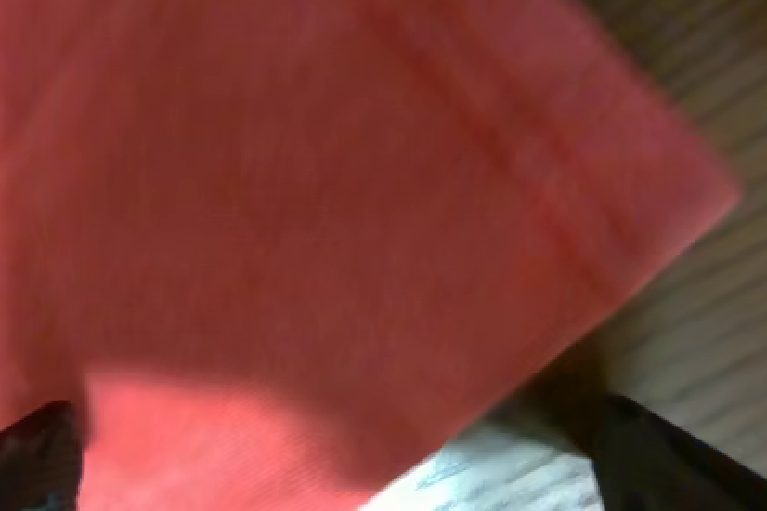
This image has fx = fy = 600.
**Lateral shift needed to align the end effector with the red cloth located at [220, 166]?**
1.7 cm left

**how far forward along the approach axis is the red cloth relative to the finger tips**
1.3 cm

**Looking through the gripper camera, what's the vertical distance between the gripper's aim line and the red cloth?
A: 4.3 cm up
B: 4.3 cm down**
A: 4.3 cm up

